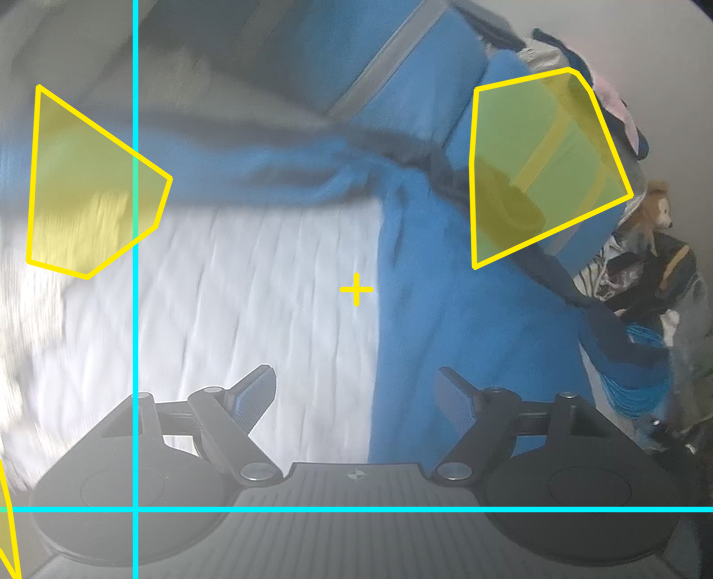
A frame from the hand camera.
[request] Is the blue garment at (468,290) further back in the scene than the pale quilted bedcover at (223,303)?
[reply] yes
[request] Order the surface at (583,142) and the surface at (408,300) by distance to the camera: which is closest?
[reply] the surface at (408,300)
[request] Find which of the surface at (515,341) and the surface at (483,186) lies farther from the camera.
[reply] the surface at (483,186)
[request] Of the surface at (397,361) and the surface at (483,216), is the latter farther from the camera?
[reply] yes
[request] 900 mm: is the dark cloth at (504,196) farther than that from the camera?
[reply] no
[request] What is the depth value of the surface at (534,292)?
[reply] 542 mm
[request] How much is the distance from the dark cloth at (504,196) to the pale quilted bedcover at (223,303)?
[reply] 535 mm
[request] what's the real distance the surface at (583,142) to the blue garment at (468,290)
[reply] 556 mm
